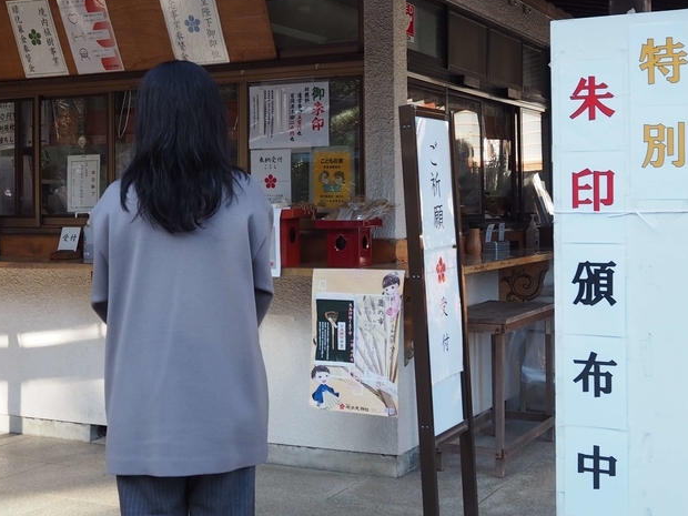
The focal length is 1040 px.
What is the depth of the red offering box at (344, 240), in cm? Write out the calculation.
Endpoints: (313, 226), (381, 226)
True span: about 37.0 cm
Apparent span = 381 - 313 = 68 px
Distance from the camera = focal length * true span / apparent span = 1040 * 37.0 / 68 = 565.9 cm
